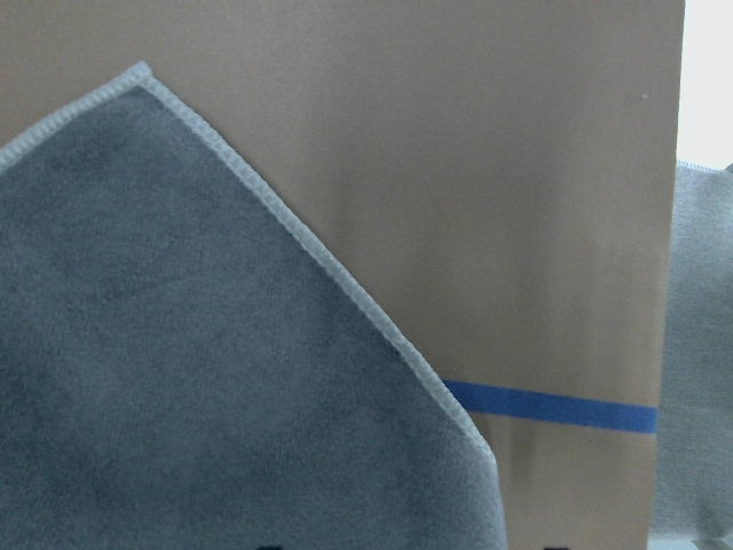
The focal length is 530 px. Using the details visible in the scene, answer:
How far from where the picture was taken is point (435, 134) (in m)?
0.21

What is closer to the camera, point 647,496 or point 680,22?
point 647,496

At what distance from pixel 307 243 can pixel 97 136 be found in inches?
3.19

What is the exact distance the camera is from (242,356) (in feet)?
0.60

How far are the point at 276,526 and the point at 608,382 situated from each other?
5.25 inches

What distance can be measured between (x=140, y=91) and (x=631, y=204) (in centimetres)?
19.3

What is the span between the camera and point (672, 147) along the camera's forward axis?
21.9cm

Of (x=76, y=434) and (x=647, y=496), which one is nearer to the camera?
(x=76, y=434)

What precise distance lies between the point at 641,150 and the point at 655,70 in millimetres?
36

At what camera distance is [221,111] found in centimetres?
19.6

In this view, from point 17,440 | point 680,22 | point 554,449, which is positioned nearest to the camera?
point 17,440

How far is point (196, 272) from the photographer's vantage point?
0.18 meters

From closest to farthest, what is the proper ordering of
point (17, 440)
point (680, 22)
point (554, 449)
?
1. point (17, 440)
2. point (554, 449)
3. point (680, 22)

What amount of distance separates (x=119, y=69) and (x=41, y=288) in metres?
0.08

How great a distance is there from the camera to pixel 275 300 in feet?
0.62

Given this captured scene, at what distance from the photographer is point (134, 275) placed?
0.18 m

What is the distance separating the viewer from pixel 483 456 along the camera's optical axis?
17.5 centimetres

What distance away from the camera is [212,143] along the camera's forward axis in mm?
190

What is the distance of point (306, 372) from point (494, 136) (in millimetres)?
116

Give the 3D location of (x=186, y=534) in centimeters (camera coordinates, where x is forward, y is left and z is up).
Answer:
(17.4, 6.0, -8.6)

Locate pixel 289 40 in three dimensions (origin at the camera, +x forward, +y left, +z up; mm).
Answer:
(202, 30, 89)

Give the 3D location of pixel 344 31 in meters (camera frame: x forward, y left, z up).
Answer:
(0.205, 0.009, 0.094)
